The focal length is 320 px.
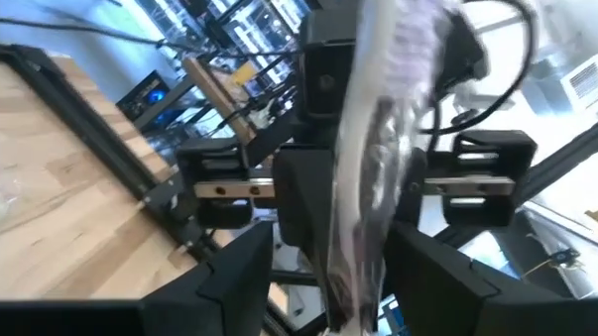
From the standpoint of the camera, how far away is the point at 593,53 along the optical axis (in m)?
2.324

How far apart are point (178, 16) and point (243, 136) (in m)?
2.707

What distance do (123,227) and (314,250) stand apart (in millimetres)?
458

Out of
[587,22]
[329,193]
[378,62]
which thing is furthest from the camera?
[587,22]

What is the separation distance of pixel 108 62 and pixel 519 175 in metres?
3.384

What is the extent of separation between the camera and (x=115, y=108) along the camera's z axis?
2.327ft

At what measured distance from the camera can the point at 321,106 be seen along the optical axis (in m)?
0.170

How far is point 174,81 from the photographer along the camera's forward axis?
7.922 ft

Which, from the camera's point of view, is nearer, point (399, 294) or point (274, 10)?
point (399, 294)

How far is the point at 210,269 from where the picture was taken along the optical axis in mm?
69

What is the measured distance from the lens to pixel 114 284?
41.3 cm

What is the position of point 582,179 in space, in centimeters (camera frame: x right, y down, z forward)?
(233.5, 9.8, 258.4)

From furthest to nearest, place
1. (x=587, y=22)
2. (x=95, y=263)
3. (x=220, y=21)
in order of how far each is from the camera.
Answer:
(x=220, y=21)
(x=587, y=22)
(x=95, y=263)

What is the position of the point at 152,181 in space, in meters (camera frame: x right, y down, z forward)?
(-0.279, 0.027, 0.612)

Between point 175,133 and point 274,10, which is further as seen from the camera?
point 274,10

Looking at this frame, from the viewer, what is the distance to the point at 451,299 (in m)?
0.066

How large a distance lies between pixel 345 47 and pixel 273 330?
62.5cm

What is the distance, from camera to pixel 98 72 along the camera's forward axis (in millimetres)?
2604

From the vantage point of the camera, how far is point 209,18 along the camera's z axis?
368.2 cm

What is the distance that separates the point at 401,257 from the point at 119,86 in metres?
3.157

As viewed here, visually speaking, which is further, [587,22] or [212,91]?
[587,22]

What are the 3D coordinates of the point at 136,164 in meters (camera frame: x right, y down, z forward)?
(-0.305, -0.007, 0.603)

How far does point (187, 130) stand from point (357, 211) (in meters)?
2.836
